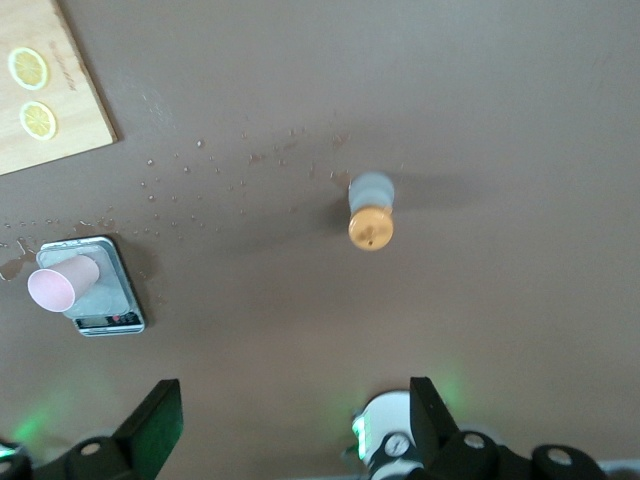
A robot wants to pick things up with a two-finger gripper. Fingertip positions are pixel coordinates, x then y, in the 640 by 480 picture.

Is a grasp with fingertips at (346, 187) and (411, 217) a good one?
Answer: No

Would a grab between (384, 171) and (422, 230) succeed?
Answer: No

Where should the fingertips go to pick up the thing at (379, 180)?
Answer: [[341, 221], [400, 221]]

